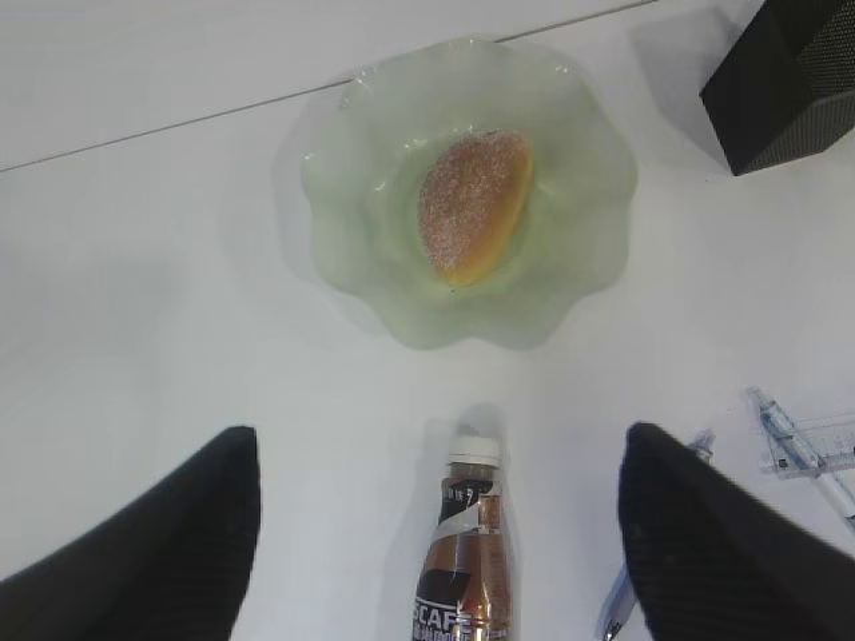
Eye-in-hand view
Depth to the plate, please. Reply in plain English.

It's 17.4 in away.

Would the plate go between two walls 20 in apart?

yes

